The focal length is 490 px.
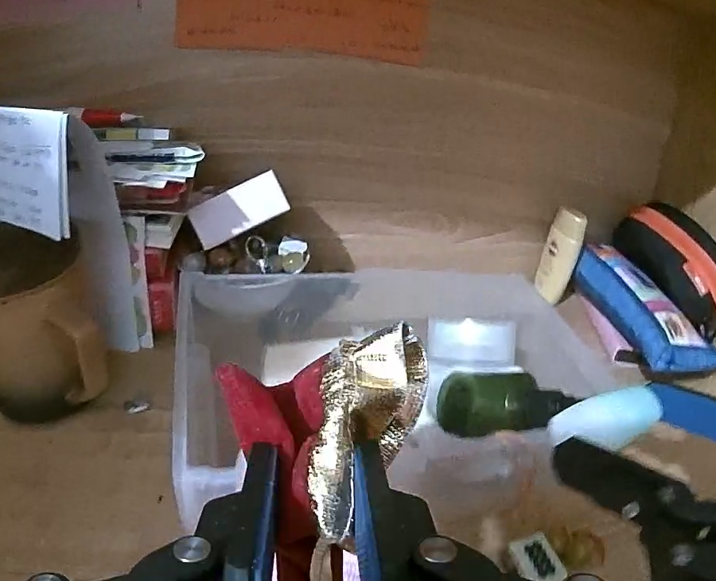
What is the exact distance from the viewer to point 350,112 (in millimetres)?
402

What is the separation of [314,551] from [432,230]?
0.406 meters

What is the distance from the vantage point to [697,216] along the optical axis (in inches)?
17.20

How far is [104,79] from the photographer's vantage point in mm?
334

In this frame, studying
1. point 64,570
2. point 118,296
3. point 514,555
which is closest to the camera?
point 64,570

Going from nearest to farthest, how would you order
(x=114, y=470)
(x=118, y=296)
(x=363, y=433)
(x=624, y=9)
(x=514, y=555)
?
(x=363, y=433), (x=514, y=555), (x=114, y=470), (x=118, y=296), (x=624, y=9)

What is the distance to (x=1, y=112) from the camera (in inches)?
7.03

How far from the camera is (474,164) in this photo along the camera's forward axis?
45.0 cm

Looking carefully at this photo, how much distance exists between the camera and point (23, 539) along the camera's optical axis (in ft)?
0.629

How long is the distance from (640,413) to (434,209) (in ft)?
1.048

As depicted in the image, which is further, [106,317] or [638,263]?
[638,263]

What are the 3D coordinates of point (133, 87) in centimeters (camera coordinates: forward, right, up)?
(34.4, -17.8, 17.1)

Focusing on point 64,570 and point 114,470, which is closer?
point 64,570

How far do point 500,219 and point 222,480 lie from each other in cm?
39.9

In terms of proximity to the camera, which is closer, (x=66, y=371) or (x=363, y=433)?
(x=363, y=433)

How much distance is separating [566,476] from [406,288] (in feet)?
0.684

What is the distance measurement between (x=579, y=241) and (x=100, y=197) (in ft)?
1.369

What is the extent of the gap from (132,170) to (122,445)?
175 millimetres

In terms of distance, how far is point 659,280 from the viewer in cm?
41.9

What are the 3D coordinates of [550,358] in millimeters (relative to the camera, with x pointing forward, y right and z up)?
(331, 139, -46)

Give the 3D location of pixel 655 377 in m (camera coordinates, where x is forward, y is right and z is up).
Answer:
(0.410, 0.293, -0.078)

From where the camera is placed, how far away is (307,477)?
0.107 meters

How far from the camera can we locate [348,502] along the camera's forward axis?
0.103 metres
